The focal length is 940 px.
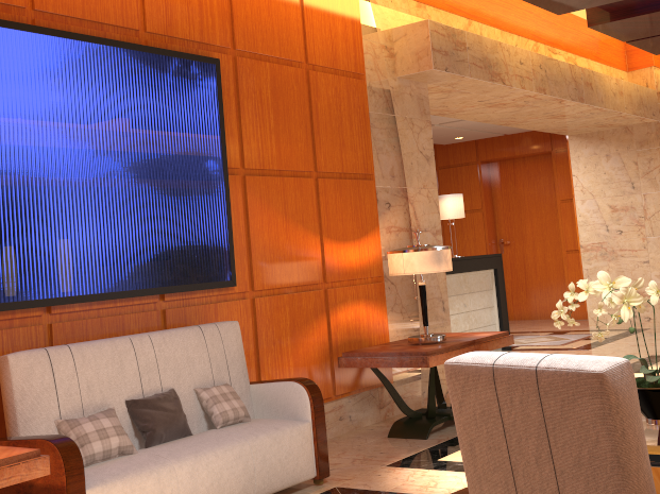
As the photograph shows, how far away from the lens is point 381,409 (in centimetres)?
730

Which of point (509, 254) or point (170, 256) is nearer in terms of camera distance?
point (170, 256)

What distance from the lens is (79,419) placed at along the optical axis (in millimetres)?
4486

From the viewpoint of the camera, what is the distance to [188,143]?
5668 millimetres

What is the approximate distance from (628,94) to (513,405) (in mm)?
10148

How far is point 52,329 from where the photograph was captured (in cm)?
485

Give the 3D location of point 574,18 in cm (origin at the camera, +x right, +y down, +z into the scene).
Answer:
(300, -280, 1139)

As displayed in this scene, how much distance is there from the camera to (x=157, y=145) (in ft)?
17.9

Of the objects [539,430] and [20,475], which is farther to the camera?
[20,475]

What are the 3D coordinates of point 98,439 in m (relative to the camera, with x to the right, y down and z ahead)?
(-1.07, 0.89, 4.44)

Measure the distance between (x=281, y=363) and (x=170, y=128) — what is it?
5.81 feet

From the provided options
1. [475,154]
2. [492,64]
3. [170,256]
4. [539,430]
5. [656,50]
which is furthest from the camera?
[475,154]

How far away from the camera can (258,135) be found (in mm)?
6292

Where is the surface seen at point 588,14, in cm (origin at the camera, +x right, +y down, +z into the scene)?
(251, -226, 902)

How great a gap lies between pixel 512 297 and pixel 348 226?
9.34 metres

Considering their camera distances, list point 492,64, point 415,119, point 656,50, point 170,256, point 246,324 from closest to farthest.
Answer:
point 170,256 < point 246,324 < point 415,119 < point 492,64 < point 656,50

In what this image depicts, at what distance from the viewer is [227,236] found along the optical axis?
19.3 ft

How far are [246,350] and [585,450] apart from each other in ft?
13.0

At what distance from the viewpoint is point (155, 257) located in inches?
212

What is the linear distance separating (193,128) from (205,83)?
322 millimetres

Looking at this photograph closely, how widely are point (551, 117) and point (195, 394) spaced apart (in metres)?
7.38

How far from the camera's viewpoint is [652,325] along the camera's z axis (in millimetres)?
12875

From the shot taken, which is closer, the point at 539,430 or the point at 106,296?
the point at 539,430
